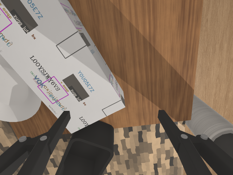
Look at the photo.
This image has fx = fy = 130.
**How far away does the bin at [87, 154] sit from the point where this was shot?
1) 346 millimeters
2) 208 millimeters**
1

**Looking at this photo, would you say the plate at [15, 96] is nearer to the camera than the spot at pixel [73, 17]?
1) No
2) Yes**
1

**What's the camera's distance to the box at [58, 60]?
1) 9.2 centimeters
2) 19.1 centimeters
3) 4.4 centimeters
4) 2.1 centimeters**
2

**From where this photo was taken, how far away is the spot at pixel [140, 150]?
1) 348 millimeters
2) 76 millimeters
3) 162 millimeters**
1

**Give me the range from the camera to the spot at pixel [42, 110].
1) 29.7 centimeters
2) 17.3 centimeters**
1

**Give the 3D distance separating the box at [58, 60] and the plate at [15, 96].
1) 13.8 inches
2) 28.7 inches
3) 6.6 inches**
3

